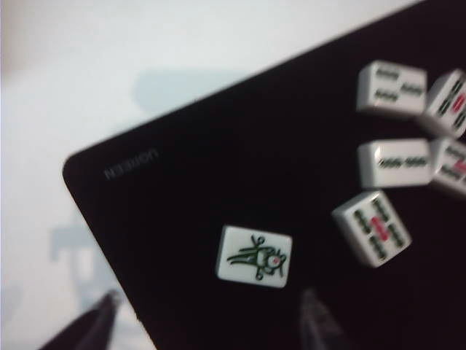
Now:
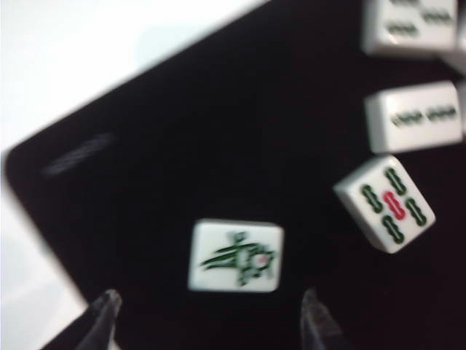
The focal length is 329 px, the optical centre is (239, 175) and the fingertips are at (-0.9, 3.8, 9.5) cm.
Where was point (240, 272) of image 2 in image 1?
[258, 269]
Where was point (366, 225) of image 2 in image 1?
[357, 243]
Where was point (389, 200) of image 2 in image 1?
[376, 225]
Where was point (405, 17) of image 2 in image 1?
[388, 88]
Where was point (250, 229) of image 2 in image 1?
[267, 235]
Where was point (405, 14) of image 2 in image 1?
[388, 85]
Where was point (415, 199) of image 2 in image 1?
[397, 225]
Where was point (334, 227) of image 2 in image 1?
[330, 244]
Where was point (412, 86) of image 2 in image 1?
[395, 139]
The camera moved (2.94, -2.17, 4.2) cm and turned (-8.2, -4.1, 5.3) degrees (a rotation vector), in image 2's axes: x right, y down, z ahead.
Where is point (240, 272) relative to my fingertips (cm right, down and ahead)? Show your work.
Match in image 1: (258, 269)
Lens distortion: small
Without the rotation = (258, 269) rotated by (8.2, 4.1, -5.3) degrees = (287, 217)
Parallax in y = 217 - 272 = -55 px
Pixels from centre = 217 - 175 = 42 px
Depth = (focal length * move down - pixels from centre * move ahead) / parallax = (329 * (-2.17) - 42 * 4.2) / (-55) = (-713.93 - 176.4) / (-55) = -890.33 / (-55) = 16.2 cm
Right of the camera = (x - centre x) * depth / focal length = (240 - 239) * 16.2 / 329 = 0.0 cm
Down from the camera = (y - centre y) * depth / focal length = (272 - 175) * 16.2 / 329 = 4.8 cm
From the fingertips = (right, down, depth) - fingertips = (0.0, 4.8, 16.2) - (-0.9, 3.8, 9.5) = (0.9, 1.0, 6.7) cm
If I closed now, would that point be between the fingertips? no
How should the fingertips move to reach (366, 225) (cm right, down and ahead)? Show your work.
Match in image 1: (357, 243)
Lens distortion: small
Without the rotation = (357, 243) rotated by (8.2, 4.1, -5.3) degrees = (386, 184)
Parallax in y = 184 - 225 = -41 px
Pixels from centre = 184 - 175 = 9 px
Depth = (focal length * move down - pixels from centre * move ahead) / parallax = (329 * (-2.17) - 9 * 4.2) / (-41) = (-713.93 - 37.8) / (-41) = -751.73 / (-41) = 18.3 cm
Right of the camera = (x - centre x) * depth / focal length = (366 - 239) * 18.3 / 329 = 7.1 cm
Down from the camera = (y - centre y) * depth / focal length = (225 - 175) * 18.3 / 329 = 2.8 cm
From the fingertips = (right, down, depth) - fingertips = (7.1, 2.8, 18.3) - (-0.9, 3.8, 9.5) = (8.0, -1.0, 8.8) cm
If I closed now, would that point be between the fingertips? no
